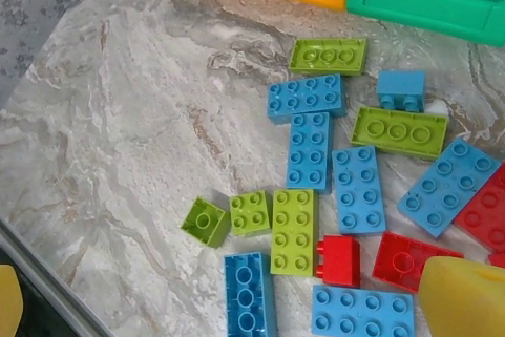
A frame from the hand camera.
Q1. Is the lime green brick seen at (390, 130) left or right of the fingertips from this viewpoint?
A1. right

Q2. which way must the red lego seen at (401, 257) travel sideways to end up centred in the photo?
A2. left

Q3. Answer up or down. In the frame, which way is the lime green brick seen at (390, 130) from the red lego seen at (401, 257)?
A3. up

